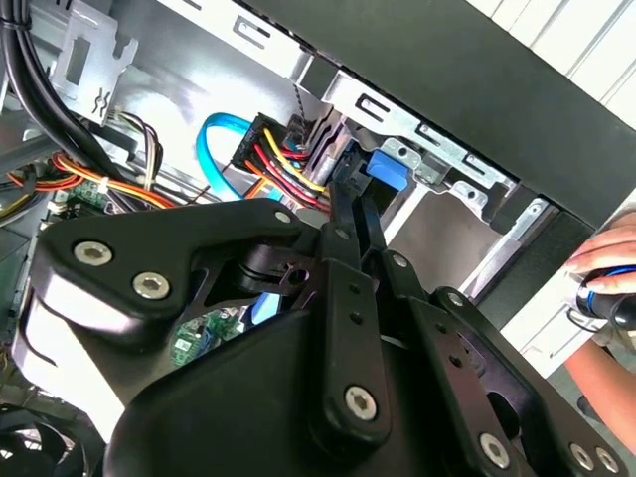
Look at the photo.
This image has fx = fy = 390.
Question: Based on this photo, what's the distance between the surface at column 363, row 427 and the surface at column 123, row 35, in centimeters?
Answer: It's about 24.4 centimeters.

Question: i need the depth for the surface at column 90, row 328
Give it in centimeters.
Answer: About 6.8 centimeters.

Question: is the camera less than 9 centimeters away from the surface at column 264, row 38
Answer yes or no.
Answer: no

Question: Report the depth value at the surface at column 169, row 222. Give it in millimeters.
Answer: It's 89 millimeters away.

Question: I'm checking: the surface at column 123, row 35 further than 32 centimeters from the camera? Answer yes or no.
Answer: no

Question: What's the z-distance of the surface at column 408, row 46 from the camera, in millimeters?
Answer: Around 125 millimeters.

